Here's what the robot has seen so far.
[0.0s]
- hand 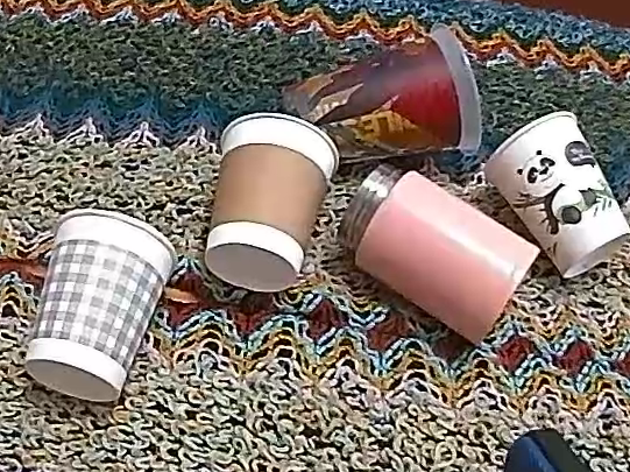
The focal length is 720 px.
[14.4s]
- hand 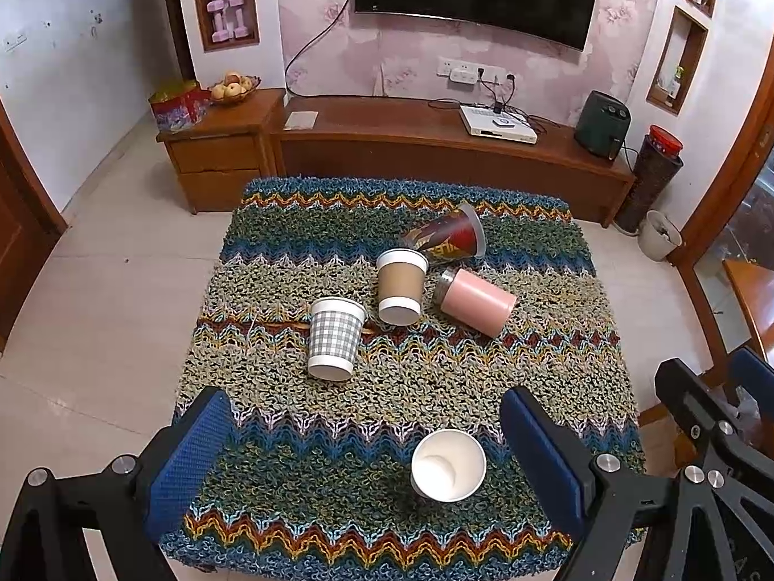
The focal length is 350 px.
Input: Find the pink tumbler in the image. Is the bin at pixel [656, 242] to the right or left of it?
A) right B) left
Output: A)
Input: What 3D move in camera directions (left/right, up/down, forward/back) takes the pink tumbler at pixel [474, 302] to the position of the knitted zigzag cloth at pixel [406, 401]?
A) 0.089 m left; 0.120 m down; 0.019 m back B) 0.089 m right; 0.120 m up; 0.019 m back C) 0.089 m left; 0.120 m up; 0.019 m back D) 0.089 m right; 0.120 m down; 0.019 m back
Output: A)
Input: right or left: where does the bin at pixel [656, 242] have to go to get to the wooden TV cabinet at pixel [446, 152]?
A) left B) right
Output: A)
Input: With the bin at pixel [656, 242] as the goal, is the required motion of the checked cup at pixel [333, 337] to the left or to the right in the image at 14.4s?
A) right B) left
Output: A)
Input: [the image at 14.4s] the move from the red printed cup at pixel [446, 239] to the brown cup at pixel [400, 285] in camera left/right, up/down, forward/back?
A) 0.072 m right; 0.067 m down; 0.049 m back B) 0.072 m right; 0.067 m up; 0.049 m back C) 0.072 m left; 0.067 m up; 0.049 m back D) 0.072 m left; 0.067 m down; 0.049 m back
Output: D)
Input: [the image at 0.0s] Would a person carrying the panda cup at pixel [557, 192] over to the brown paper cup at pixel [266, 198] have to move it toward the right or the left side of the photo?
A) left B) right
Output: A)
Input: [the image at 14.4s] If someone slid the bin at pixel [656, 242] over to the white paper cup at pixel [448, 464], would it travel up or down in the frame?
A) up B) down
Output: B)
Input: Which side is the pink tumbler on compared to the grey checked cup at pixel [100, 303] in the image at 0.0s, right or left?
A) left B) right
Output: B)
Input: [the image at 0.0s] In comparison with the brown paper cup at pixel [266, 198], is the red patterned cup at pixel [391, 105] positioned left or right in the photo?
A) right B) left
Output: A)
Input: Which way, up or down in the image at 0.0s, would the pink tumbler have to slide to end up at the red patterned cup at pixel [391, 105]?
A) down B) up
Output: B)
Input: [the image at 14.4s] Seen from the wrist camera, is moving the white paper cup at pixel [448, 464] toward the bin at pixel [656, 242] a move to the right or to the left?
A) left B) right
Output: B)
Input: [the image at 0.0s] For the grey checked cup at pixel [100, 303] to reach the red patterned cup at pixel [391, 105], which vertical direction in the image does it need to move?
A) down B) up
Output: B)
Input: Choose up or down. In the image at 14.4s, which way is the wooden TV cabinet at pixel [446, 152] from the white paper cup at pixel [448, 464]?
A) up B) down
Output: A)
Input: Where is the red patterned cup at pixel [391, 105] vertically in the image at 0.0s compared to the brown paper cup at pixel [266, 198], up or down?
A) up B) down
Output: A)
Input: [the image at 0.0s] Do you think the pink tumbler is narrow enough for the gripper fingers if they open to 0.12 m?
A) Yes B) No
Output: A)
